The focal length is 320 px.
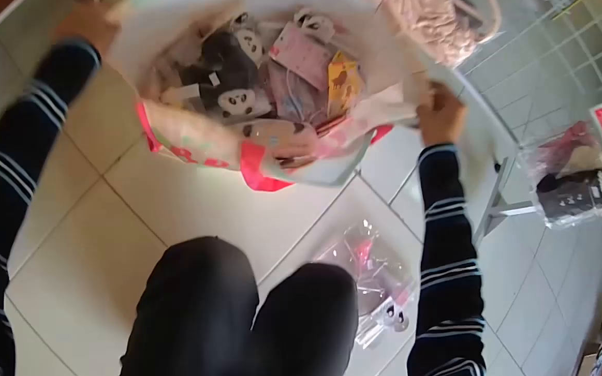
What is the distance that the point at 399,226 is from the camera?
0.727 m

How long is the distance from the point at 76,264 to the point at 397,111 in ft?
2.160

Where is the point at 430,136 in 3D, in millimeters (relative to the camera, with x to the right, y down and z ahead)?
(155, -57, 352)

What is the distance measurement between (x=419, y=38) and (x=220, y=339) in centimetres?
53.3

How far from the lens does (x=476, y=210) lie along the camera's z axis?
897 millimetres

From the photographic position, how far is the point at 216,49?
0.508 m

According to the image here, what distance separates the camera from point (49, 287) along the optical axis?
0.490 m

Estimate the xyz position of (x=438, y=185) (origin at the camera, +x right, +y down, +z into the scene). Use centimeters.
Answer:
(16.6, 0.0, 35.9)

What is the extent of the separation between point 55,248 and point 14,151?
0.439 meters

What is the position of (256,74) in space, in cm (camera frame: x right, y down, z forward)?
(-7.5, -19.9, 53.2)

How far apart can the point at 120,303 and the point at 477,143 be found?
1028 millimetres

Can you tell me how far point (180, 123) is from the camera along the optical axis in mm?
357

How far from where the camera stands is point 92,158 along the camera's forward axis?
0.547 metres

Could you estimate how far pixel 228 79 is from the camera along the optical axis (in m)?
0.510

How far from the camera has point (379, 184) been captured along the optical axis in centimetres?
73.7

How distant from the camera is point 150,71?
1.571ft
